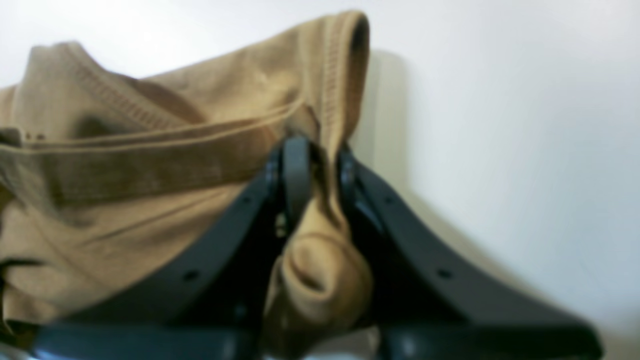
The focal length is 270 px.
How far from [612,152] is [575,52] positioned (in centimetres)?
4.2

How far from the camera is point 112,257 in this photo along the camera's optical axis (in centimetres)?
11.7

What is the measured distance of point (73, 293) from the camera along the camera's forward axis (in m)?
0.117

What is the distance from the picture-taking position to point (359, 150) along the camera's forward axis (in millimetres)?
115

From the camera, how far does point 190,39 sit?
0.118m

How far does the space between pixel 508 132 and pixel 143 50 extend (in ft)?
0.520

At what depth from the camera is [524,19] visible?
0.104 m

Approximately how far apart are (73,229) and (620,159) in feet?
0.744

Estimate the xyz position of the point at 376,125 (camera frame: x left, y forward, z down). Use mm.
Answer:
(-23, 114, -23)

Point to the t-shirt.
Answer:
(150,164)

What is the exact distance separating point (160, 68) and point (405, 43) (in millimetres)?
104

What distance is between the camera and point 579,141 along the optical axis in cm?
10.6

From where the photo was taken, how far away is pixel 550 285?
0.113 metres

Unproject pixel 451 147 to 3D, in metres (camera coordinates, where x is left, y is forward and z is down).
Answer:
(-0.053, 0.111, -0.013)

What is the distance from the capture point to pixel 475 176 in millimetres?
111
